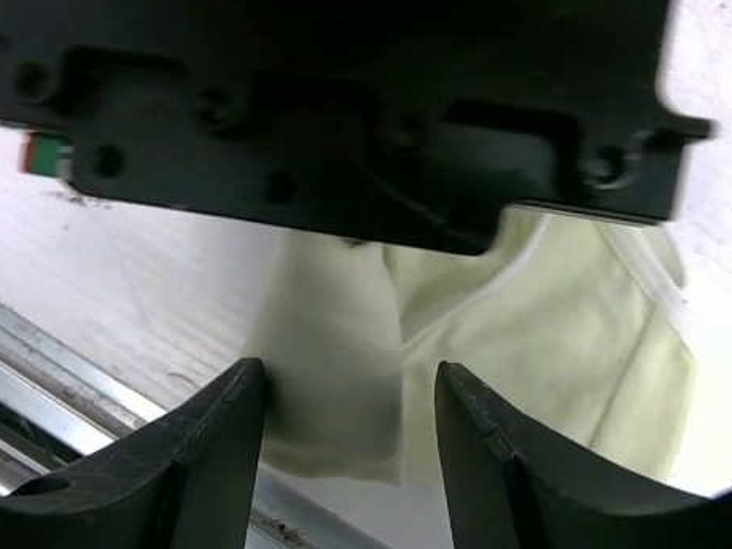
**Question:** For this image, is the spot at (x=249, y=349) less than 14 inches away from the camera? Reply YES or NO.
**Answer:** YES

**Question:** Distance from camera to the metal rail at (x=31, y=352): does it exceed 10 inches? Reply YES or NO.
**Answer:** NO

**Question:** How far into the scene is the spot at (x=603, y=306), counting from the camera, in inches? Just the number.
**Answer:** 7.1

